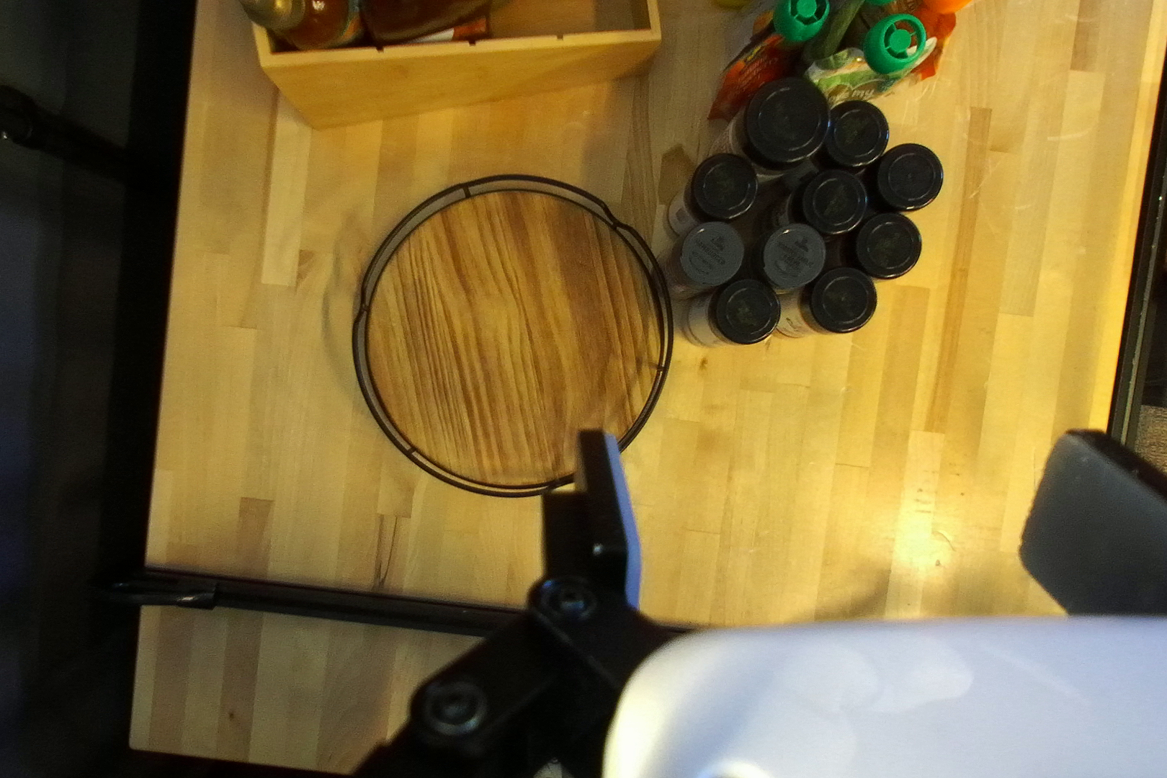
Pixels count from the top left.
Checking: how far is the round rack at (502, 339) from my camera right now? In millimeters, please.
The depth is 586 mm.
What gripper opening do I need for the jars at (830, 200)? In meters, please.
My estimate is 0.050 m.
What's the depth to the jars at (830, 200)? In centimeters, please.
49.5 cm.
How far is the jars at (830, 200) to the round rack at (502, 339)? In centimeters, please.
Roughly 24.9 cm.
